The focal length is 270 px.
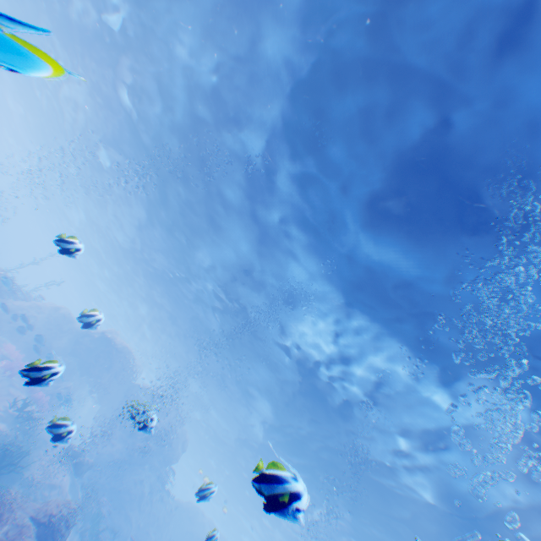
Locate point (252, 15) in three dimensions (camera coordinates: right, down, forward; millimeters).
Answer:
(-633, -8870, 9414)

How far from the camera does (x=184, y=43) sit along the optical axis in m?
11.9

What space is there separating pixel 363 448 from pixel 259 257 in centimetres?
1166

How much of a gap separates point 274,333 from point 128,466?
1807 centimetres

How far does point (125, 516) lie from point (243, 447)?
10.6m

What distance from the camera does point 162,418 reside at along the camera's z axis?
24.2m

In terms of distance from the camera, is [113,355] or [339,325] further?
[113,355]

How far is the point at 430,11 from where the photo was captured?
651cm

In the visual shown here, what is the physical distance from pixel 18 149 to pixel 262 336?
167 feet

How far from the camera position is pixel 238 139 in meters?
12.0

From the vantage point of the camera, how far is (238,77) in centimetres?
1073

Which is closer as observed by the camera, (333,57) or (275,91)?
(333,57)

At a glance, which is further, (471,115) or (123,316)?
(123,316)

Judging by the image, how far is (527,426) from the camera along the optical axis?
8.66m

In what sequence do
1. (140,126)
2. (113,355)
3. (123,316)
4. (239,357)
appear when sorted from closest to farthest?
(140,126)
(239,357)
(113,355)
(123,316)

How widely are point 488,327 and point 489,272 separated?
72.3 inches

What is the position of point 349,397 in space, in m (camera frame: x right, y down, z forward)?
(4.00, 6.44, 13.70)

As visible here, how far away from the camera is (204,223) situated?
1619cm

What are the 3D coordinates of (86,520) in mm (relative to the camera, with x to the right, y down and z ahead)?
(-11310, 15367, 16641)

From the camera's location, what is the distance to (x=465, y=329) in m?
8.77

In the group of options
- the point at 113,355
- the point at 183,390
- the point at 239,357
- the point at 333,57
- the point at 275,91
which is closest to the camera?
the point at 333,57

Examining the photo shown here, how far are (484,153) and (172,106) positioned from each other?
13853 millimetres

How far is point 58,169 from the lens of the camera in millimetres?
31594
